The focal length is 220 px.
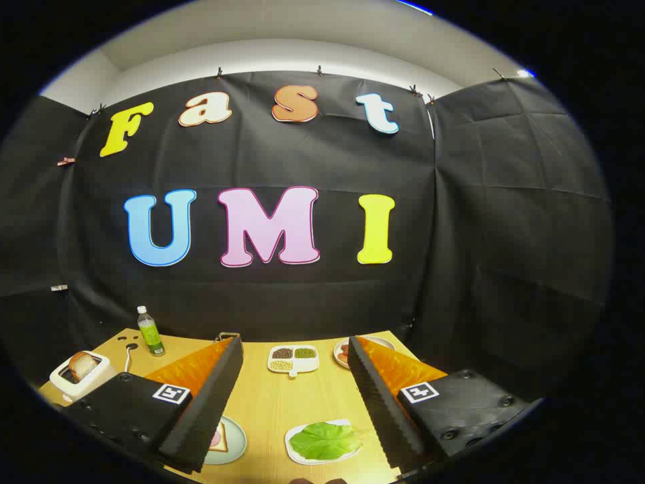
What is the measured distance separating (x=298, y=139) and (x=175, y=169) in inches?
20.16

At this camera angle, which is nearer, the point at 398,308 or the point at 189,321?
the point at 189,321

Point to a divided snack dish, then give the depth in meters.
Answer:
(293, 359), 0.593 meters

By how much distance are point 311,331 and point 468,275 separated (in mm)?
722

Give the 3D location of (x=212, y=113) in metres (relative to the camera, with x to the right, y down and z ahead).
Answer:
(-0.449, -0.649, 0.707)

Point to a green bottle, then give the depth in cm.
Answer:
(151, 331), 50.5 cm

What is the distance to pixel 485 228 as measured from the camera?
73.9cm

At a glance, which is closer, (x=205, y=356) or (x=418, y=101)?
(x=205, y=356)

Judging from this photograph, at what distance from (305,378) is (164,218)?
0.809 metres

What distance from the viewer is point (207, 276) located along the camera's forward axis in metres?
0.737

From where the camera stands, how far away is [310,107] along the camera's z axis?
79.8cm

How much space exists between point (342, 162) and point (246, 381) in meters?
0.945

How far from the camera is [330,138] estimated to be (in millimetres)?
827

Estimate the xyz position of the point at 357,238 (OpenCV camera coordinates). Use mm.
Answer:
(137, -14, 863)

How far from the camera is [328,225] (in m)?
0.834

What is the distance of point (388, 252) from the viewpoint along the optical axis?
0.901 m

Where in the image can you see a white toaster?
[79, 378]

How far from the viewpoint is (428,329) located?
35.25 inches

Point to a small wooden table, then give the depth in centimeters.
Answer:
(273, 409), 36.7 centimeters

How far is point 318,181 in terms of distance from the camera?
820 mm

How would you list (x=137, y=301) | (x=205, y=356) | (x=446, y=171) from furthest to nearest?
(x=446, y=171), (x=137, y=301), (x=205, y=356)
